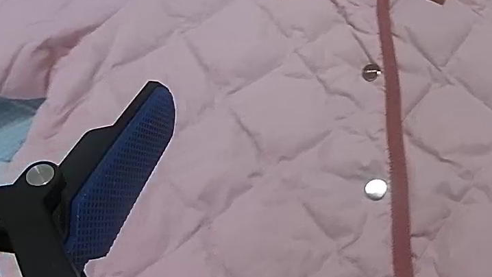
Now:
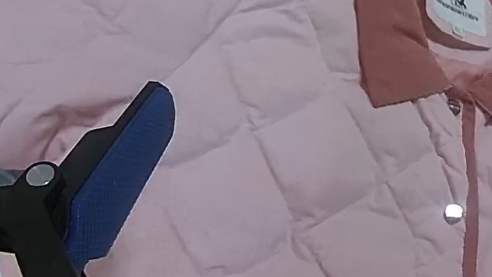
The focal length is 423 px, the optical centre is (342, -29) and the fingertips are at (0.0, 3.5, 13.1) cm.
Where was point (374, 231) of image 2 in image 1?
[289, 92]
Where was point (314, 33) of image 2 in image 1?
out of view
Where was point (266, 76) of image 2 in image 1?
out of view
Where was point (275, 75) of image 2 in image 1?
out of view
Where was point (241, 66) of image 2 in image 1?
out of view
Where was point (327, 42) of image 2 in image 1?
out of view
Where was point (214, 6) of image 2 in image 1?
out of view
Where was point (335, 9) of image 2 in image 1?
out of view
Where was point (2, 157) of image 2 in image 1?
[19, 85]
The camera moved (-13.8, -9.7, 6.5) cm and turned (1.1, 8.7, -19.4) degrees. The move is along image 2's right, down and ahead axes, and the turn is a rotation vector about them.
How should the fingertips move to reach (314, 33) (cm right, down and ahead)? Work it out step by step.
Same point in image 1: out of view, so can't triangulate
Estimated depth ≈ 30.7 cm
Right of the camera = (x - centre x) · depth / focal length = (314 - 342) · 30.7 / 423 = -2.0 cm
Down from the camera = (y - centre y) · depth / focal length = (33 - (-29)) · 30.7 / 423 = 4.5 cm
From the fingertips = (right, down, depth) - fingertips = (-2.0, 4.5, 30.7) - (0.0, 3.5, 13.1) = (-2.0, 1.0, 17.6) cm
Would the fingertips close on that exact spot? no
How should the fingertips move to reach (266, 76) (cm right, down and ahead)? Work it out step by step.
Same point in image 1: out of view, so can't triangulate
Estimated depth ≈ 26.9 cm
Right of the camera ≈ -5.0 cm
Down from the camera ≈ 6.9 cm
From the fingertips = (right, down, depth) - fingertips = (-5.0, 6.9, 26.9) - (0.0, 3.5, 13.1) = (-5.0, 3.4, 13.8) cm
Would the fingertips close on that exact spot? no
